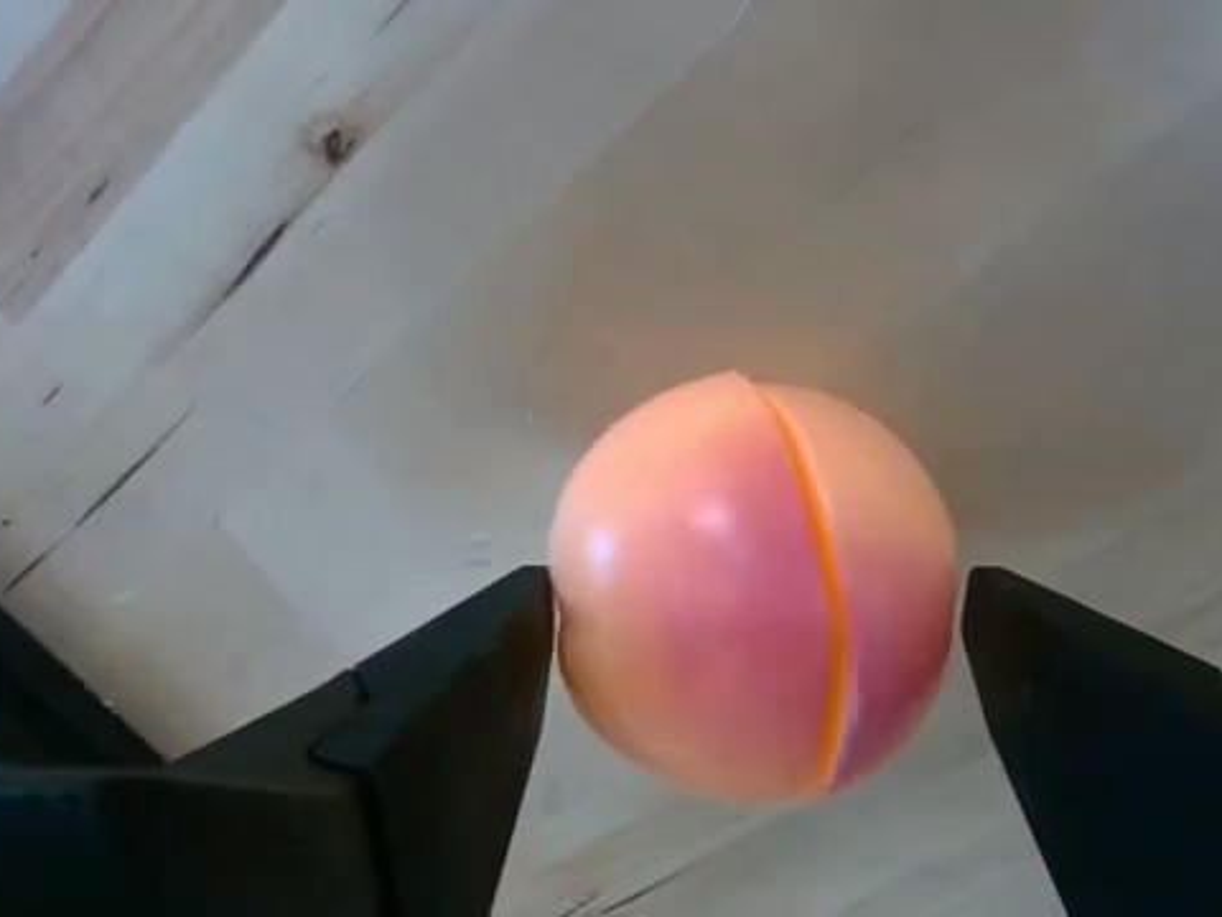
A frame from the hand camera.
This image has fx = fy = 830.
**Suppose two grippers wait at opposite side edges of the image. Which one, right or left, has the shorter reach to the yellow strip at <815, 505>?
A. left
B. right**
B.

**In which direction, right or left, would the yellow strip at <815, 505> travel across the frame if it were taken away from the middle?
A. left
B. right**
B.

